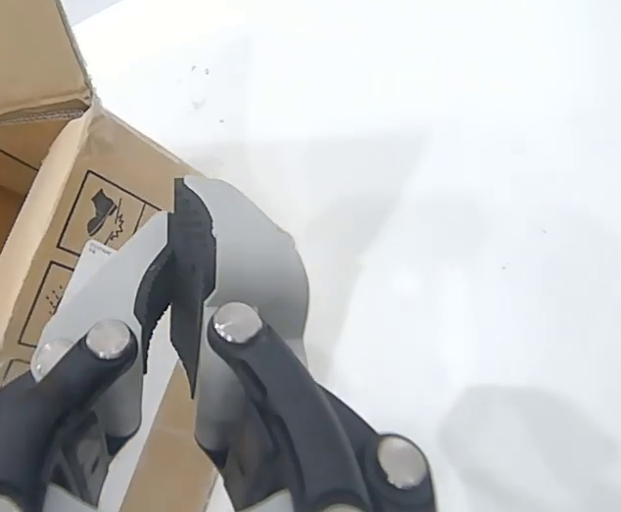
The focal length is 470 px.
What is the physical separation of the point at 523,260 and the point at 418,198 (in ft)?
0.194

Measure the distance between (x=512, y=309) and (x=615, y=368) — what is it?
4.1 centimetres

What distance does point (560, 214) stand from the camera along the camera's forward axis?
0.235 metres

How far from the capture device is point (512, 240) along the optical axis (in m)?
0.241

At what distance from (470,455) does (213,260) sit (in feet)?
0.576

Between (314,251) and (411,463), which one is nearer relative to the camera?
(411,463)

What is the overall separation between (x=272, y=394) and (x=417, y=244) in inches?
7.77

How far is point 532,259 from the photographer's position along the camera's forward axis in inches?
9.25

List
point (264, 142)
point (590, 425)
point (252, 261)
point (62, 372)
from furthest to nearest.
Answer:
point (264, 142) > point (590, 425) > point (252, 261) > point (62, 372)

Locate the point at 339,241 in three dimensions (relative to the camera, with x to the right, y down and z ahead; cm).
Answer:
(1.5, -0.9, 28.3)

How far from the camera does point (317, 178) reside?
0.304 m

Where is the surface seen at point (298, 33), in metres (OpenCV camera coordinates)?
(-0.008, -0.169, 0.352)

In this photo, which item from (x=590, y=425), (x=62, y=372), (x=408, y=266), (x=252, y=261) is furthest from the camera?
(x=408, y=266)

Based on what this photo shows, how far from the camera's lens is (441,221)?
26.0 centimetres

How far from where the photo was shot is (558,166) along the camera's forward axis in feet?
0.792

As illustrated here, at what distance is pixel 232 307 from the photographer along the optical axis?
8.6 centimetres

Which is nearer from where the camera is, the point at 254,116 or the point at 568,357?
the point at 568,357

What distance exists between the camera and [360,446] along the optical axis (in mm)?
79

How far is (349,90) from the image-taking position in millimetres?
313

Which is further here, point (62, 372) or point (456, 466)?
point (456, 466)

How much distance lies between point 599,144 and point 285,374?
8.49 inches

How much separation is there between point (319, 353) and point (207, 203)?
183 millimetres

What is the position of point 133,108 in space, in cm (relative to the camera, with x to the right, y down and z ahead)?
(-17.1, -14.7, 43.2)
